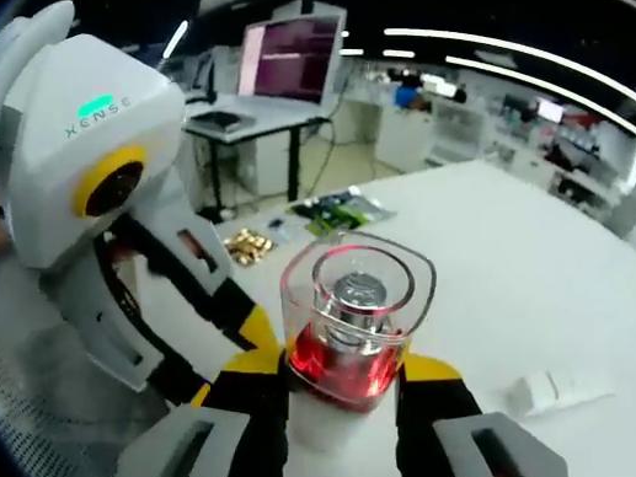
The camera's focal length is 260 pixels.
[INFO] estimated depth of the spot at (428, 156): 74.3in
[INFO] depth reading for the spot at (538, 156): 61.3in
[INFO] the spot at (299, 435) range from camera: 6.2in
[INFO] farther one between the spot at (385, 443) and the spot at (145, 303): the spot at (145, 303)
[INFO] nearer the camera, the spot at (529, 253) or the spot at (454, 378): the spot at (454, 378)
